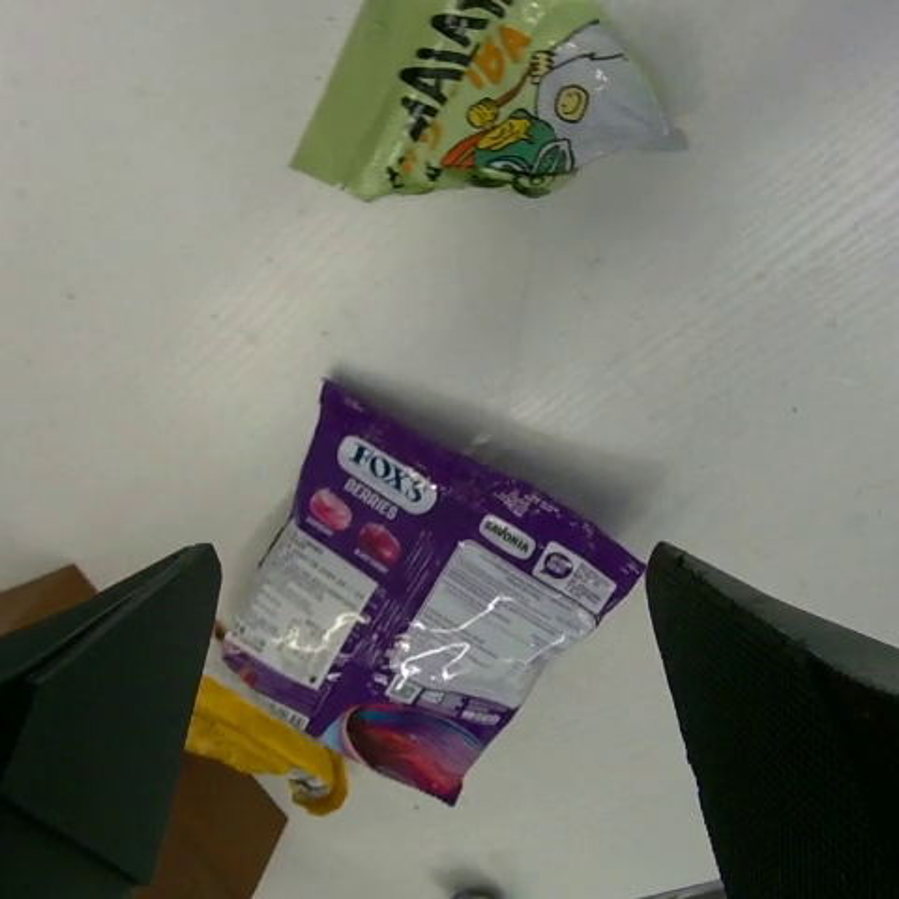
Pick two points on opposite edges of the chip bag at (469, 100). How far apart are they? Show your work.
Physical size ≈ 10.0 cm
Edge pixels: (321, 100), (656, 100)
Size in pixels = 656 - 321 = 335 px
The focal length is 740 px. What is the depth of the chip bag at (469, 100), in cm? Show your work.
Distance = focal length × physical size / size in pixels = 740 × 10.0 / 335 = 22.1 cm
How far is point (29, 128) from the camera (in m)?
0.26
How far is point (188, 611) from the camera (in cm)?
13.2
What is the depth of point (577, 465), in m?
0.28
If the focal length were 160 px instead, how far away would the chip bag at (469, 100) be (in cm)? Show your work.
Distance = focal length × physical size / size in pixels = 160 × 10.0 / 335 = 4.8 cm
